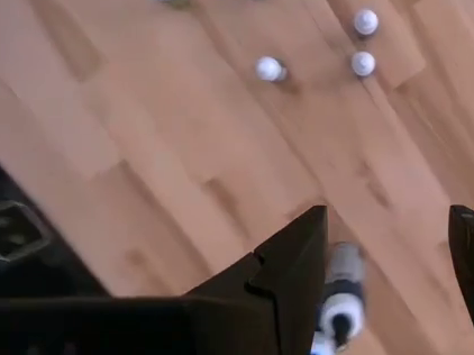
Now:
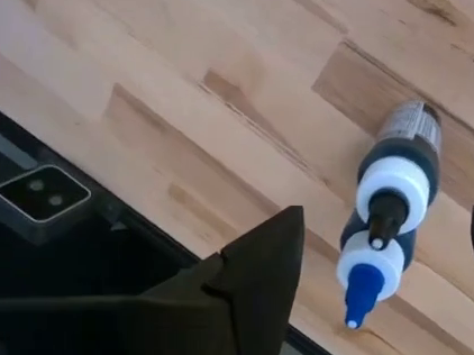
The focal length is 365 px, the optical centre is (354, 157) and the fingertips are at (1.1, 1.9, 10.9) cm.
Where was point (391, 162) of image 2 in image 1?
[341, 296]
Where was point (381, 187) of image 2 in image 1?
[337, 313]
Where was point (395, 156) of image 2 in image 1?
[344, 293]
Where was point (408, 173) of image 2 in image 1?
[351, 303]
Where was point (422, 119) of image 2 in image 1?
[358, 264]
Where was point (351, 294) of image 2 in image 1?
out of view
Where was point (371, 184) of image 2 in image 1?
[331, 311]
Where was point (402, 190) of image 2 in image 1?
[349, 313]
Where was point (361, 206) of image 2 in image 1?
[326, 324]
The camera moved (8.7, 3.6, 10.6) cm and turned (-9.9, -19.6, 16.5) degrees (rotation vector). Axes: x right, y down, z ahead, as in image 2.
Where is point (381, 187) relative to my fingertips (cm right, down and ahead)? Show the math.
Match in image 1: (337, 313)
Lens distortion: small
With the camera's turn undone = (337, 313) rotated by (9.9, 19.6, -16.5) degrees = (498, 231)
Parallax in x = 498 - 381 = 117 px
Pixels from centre = 498 - 354 = 144 px
Depth = (focal length * move right - pixels from centre * move ahead) / parallax = (365 * 8.7 - 144 * 10.6) / 117 = (3175.5 - 1526.4) / 117 = 1649.1 / 117 = 14.1 cm
Right of the camera = (x - centre x) * depth / focal length = (381 - 354) * 14.1 / 365 = 1.0 cm
Down from the camera = (y - centre y) * depth / focal length = (187 - 157) * 14.1 / 365 = 1.2 cm
Offset = (right, down, depth) - fingertips = (1.0, 1.2, 14.1) - (1.1, 1.9, 10.9) = (-0.1, -0.7, 3.2) cm
Would closing now pinch that exact spot? no
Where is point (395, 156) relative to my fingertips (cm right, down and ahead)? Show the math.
Match in image 1: (344, 293)
Lens distortion: small
With the camera's turn undone = (344, 293) rotated by (9.9, 19.6, -16.5) degrees = (501, 211)
Parallax in x = 501 - 395 = 106 px
Pixels from centre = 501 - 354 = 147 px
Depth = (focal length * move right - pixels from centre * move ahead) / parallax = (365 * 8.7 - 147 * 10.6) / 106 = (3175.5 - 1558.2) / 106 = 1617.3 / 106 = 15.3 cm
Right of the camera = (x - centre x) * depth / focal length = (395 - 354) * 15.3 / 365 = 1.7 cm
Down from the camera = (y - centre y) * depth / focal length = (156 - 157) * 15.3 / 365 = 0.0 cm
Offset = (right, down, depth) - fingertips = (1.7, 0.0, 15.3) - (1.1, 1.9, 10.9) = (0.6, -1.9, 4.4) cm
Would closing now pinch that exact spot? no
